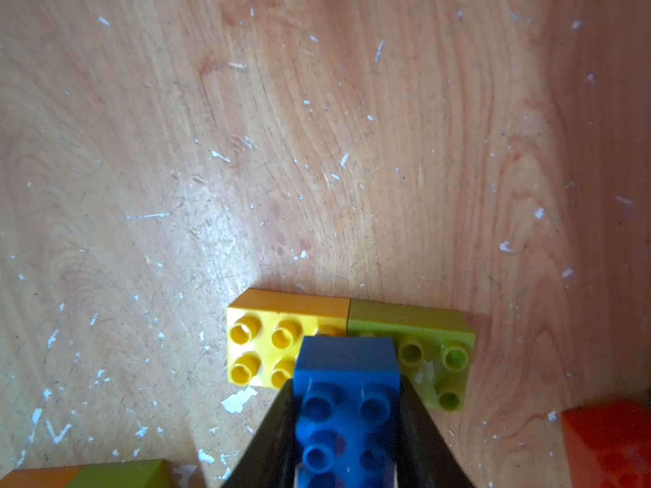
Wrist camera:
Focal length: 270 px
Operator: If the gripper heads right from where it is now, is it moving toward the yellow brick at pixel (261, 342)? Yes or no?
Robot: No
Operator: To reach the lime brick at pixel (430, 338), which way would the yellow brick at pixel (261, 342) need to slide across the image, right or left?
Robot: right
